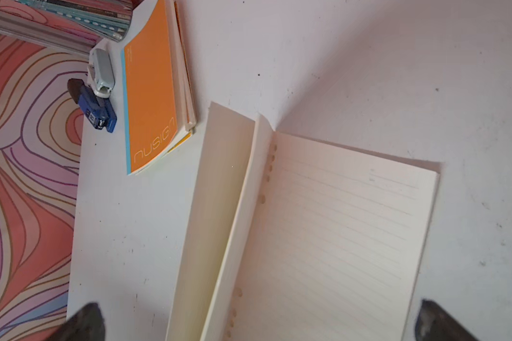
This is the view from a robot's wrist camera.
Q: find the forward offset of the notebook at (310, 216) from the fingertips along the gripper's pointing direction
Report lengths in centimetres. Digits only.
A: 15.5
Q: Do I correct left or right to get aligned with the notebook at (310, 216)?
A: right
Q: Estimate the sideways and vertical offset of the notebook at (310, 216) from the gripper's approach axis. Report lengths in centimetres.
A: 3.8 right; 9.1 down
